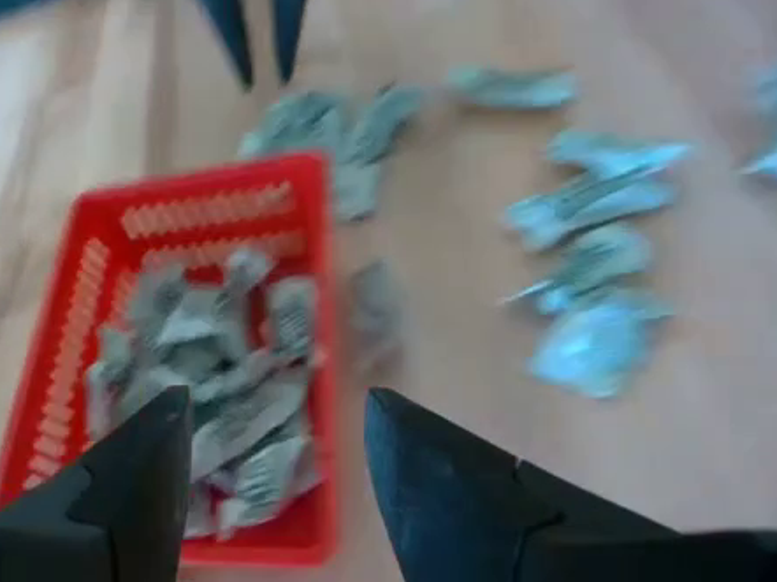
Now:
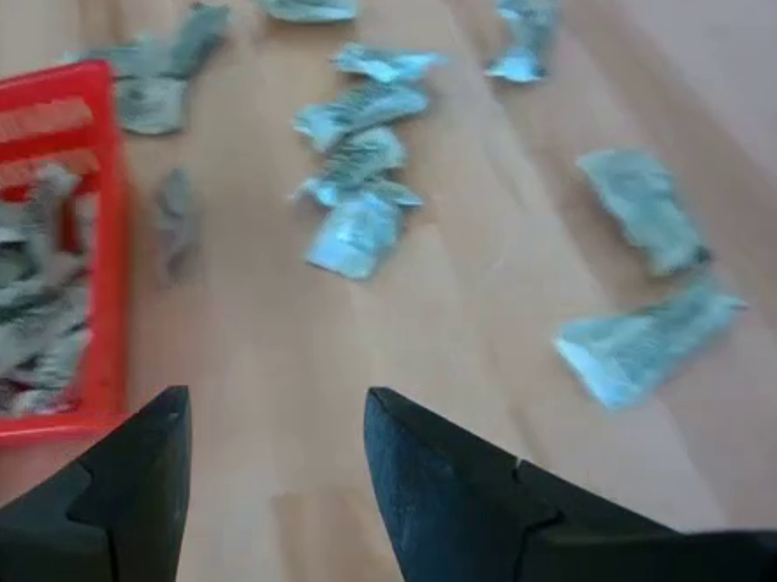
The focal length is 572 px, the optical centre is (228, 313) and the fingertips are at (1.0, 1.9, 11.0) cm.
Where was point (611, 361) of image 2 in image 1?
out of view
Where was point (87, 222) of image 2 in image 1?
[280, 313]
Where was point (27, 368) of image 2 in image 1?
[227, 472]
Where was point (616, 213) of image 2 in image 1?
out of view
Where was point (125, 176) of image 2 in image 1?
[332, 269]
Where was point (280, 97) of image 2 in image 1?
[483, 186]
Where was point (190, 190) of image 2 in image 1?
[390, 284]
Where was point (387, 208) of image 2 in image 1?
[633, 318]
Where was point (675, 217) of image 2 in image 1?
out of view
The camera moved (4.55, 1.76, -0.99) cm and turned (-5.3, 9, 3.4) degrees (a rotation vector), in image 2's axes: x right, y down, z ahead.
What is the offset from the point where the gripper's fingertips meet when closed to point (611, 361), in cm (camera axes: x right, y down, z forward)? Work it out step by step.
Match in image 1: out of view, so can't triangulate
Depth by eye: about 18.5 cm
Right of the camera: about 12.6 cm
Down from the camera: about 1.6 cm
Offset = (right, down, depth) - fingertips = (12.6, 1.6, 18.5) - (1.0, 1.9, 11.0) = (11.6, -0.3, 7.5) cm
Between the fingers? no
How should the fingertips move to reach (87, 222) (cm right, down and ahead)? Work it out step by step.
Match in image 1: (280, 313)
Lens distortion: small
Without the rotation = (280, 313) rotated by (5.3, -9, -3.4) degrees = (188, 259)
Parallax in x = 188 - 87 = 101 px
Pixels from centre = 188 - 228 = -40 px
Depth = (focal length * move right - pixels from centre * move ahead) / parallax = (572 * 4.55 - (-40) * (-0.99)) / 101 = (2602.6 - 39.6) / 101 = 2563 / 101 = 25.4 cm
Right of the camera = (x - centre x) * depth / focal length = (87 - 228) * 25.4 / 572 = -6.3 cm
Down from the camera = (y - centre y) * depth / focal length = (222 - 313) * 25.4 / 572 = -4.0 cm
Offset = (right, down, depth) - fingertips = (-6.3, -4.0, 25.4) - (1.0, 1.9, 11.0) = (-7.3, -5.9, 14.4) cm
Between the fingers? no
